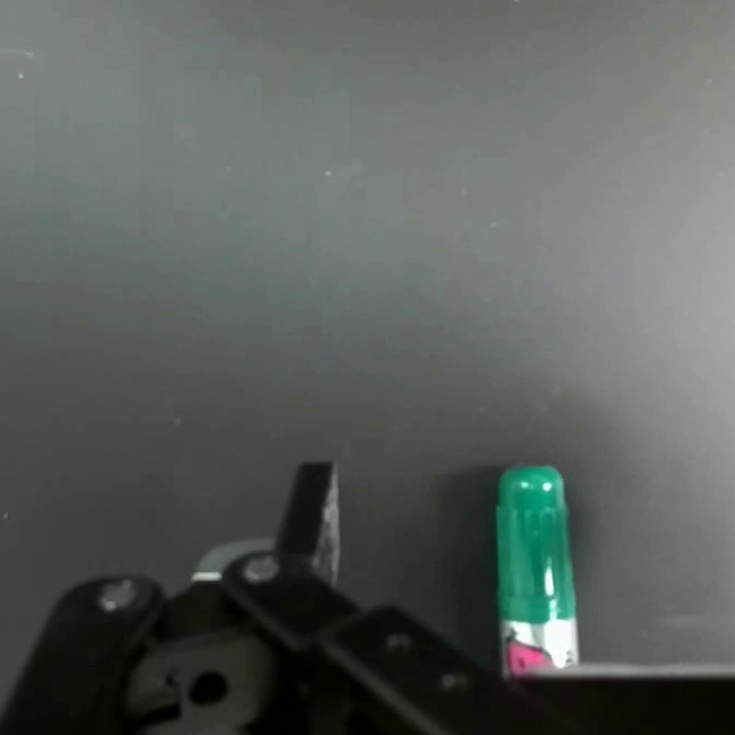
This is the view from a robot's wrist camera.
Give me a length estimate for the ribbed green cap at column 531, row 513.
Best guess, 3.4 cm.
Planning a pinch grasp on the ribbed green cap at column 531, row 513: how wide is it?
Probably around 1.6 cm.
From this vantage point, how far off is the ribbed green cap at column 531, row 513?
It's 17.9 cm away.
